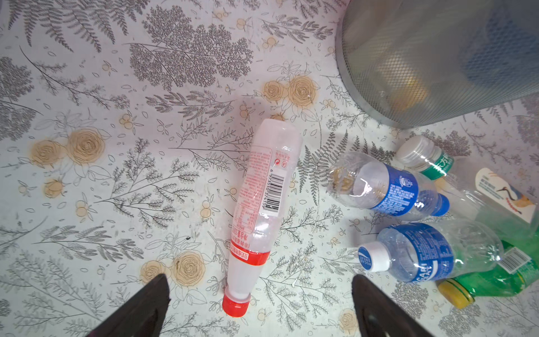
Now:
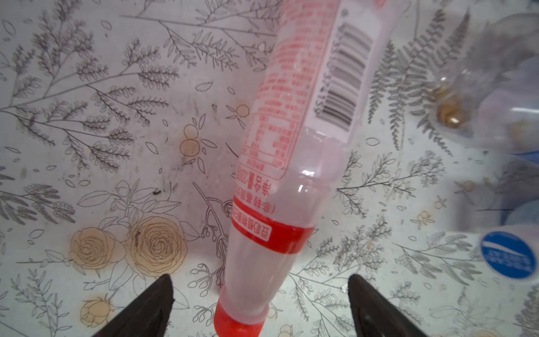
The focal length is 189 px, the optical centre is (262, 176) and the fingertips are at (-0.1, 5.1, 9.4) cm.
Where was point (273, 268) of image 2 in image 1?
[251, 274]
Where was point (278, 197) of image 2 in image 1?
[250, 240]
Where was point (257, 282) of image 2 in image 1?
[244, 282]
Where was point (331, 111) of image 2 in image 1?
[269, 206]
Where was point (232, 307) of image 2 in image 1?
[232, 295]
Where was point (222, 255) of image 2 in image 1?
[224, 271]
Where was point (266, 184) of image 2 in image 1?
[245, 235]
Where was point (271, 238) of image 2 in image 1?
[248, 258]
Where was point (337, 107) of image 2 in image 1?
[271, 204]
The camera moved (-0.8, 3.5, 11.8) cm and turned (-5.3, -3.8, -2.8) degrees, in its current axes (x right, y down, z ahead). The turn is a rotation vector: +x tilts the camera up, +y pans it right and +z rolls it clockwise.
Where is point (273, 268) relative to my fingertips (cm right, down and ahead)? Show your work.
Same point in image 1: (251, 274)
Lens distortion: small, but non-square pixels can throw off triangulation
Depth by eye ≈ 9.3 cm
Right of the camera ≈ 0.6 cm
Down from the camera ≈ 4.2 cm
From the fingertips = (right, down, depth) - fingertips = (0.6, 4.2, 9.3) - (-0.1, 5.1, 9.4) = (0.7, -0.9, -0.1) cm
Between the fingers? yes
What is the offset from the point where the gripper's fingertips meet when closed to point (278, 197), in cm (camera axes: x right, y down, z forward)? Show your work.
Same point in image 1: (250, 240)
Lens distortion: small, but non-square pixels can throw off triangulation
Depth by eye ≈ 8.2 cm
Right of the camera = (x - centre x) × depth / focal length = (278 - 262) × 8.2 / 189 = 0.7 cm
Down from the camera = (y - centre y) × depth / focal length = (197 - 176) × 8.2 / 189 = 0.9 cm
From the fingertips = (right, down, depth) - fingertips = (0.7, 0.9, 8.2) - (-0.1, 5.1, 9.4) = (0.8, -4.2, -1.2) cm
Between the fingers? no
